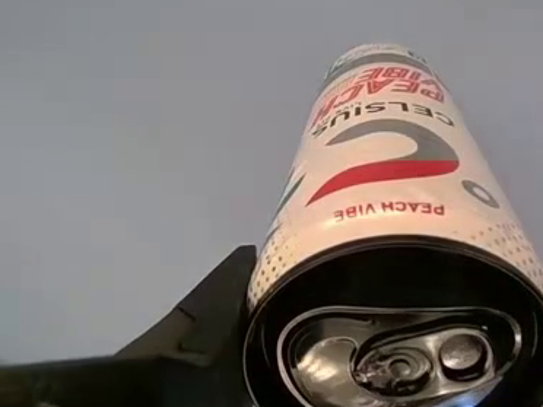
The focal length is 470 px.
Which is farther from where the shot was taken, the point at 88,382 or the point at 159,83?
the point at 159,83

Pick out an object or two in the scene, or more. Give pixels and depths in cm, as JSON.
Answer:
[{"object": "slim white can", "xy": [399, 232], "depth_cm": 6.7}]

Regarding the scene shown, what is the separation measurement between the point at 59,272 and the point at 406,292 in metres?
0.398

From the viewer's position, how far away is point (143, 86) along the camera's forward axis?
33.2 centimetres

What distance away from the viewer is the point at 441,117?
0.106 m

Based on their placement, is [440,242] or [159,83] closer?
[440,242]

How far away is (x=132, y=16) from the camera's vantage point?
0.318 meters

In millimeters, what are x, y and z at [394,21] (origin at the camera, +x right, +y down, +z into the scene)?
(68, -101, 254)

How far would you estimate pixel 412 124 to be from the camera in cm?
9.7

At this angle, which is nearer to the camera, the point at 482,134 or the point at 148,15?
the point at 482,134

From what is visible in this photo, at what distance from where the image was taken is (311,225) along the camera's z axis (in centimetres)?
7.6

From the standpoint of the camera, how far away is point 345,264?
0.226 feet

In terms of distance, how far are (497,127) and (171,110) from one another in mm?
208

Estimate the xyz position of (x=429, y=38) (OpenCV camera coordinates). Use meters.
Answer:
(0.086, -0.090, 0.248)

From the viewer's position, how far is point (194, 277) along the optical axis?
36.6cm

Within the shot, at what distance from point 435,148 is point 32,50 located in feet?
1.117

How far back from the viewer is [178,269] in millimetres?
370
